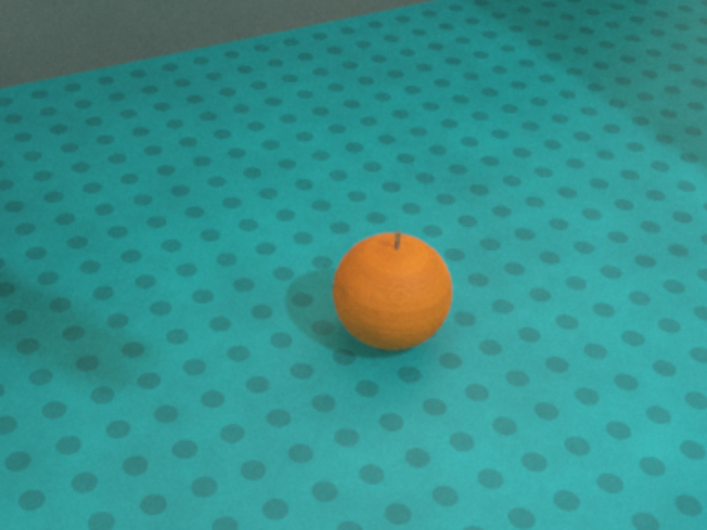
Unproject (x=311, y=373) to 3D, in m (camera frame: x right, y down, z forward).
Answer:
(-0.021, 0.054, 0.551)

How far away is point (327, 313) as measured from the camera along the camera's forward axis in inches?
23.10

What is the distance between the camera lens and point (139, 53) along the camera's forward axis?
780 mm

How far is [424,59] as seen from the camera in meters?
0.806

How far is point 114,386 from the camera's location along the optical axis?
535mm

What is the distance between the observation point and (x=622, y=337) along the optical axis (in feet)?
1.929

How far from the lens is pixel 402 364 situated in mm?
561

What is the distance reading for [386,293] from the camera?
532 mm

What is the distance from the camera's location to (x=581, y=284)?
0.619 metres

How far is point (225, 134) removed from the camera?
2.344ft
